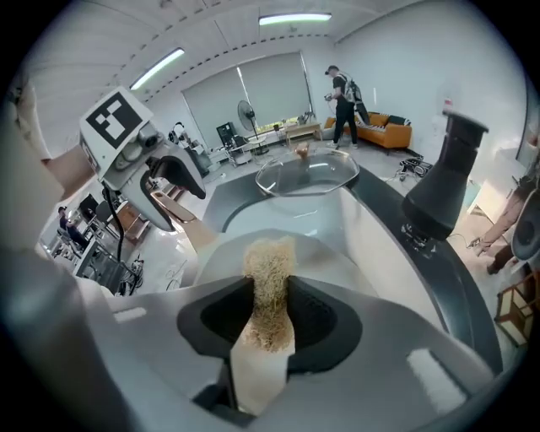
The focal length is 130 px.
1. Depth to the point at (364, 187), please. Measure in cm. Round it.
27
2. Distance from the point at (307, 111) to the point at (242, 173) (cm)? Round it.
265
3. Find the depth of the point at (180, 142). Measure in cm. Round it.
242
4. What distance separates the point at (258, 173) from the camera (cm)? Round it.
44
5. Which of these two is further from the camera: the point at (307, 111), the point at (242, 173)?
point at (307, 111)
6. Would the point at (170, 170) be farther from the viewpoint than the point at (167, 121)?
no
